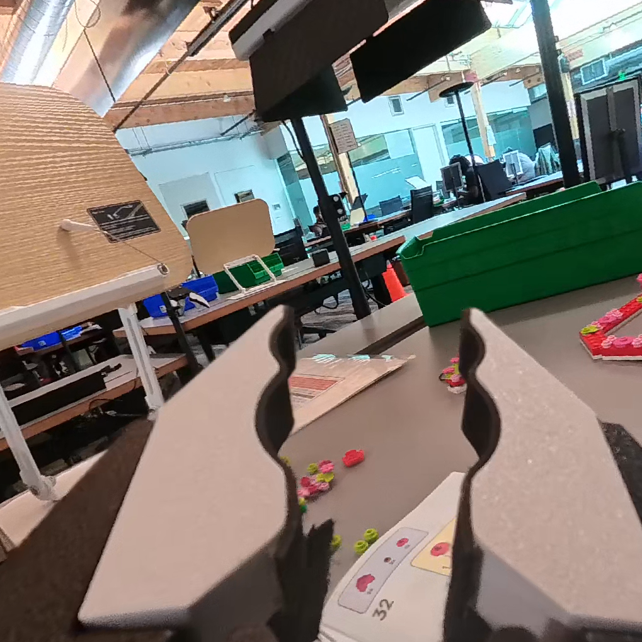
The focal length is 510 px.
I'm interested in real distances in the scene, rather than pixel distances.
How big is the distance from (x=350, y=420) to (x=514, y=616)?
372 mm

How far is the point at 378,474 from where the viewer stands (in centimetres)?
32.5

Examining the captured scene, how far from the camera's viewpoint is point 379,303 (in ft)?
9.249

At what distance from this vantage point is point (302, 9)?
0.608m

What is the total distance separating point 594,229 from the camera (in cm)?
54.9

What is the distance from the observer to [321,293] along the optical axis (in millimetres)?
2236

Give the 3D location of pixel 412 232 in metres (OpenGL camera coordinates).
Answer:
(0.520, 0.460, -2.769)

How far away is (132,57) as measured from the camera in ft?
13.538

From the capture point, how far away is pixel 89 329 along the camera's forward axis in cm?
365.5

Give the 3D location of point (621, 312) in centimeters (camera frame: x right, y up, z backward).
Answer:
(27.2, 0.6, -42.9)

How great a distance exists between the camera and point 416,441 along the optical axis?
1.148ft

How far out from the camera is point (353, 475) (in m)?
0.337

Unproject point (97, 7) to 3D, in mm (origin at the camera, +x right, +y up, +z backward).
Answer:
(-1558, 2218, -4108)

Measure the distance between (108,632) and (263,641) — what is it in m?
0.019
